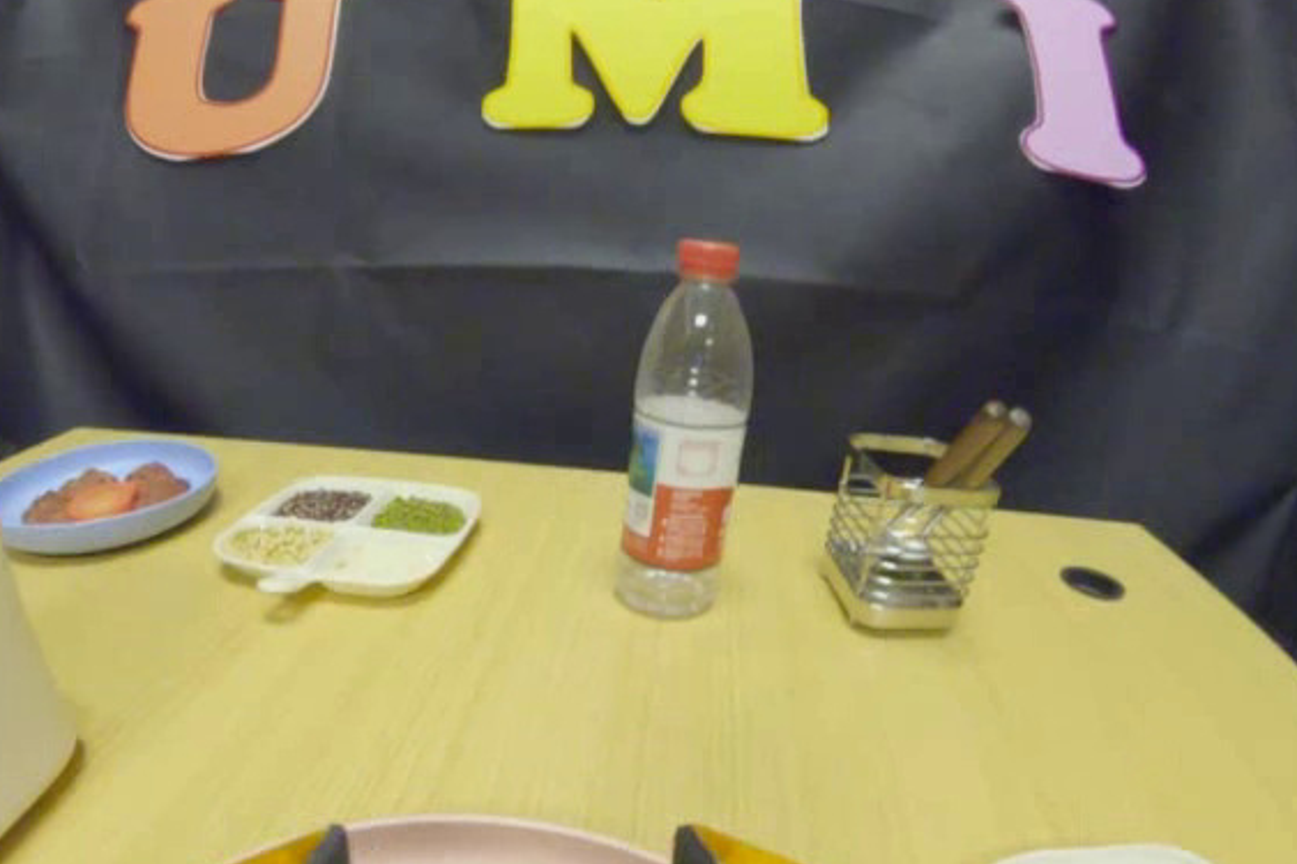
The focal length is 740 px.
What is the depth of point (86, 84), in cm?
66.4
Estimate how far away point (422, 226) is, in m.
0.724
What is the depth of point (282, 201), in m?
0.724
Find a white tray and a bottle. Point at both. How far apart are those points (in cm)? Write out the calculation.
White tray: pixel (369, 561), depth ≈ 45.0 cm
Bottle: pixel (696, 358), depth ≈ 37.2 cm
Gap in the image plane ≈ 22.5 cm
Depth gap = 45.0 - 37.2 = 7.8 cm
Straight-line distance = √(gap in the image plane² + depth gap²) = √(22.5² + 7.8²) = 23.8 cm
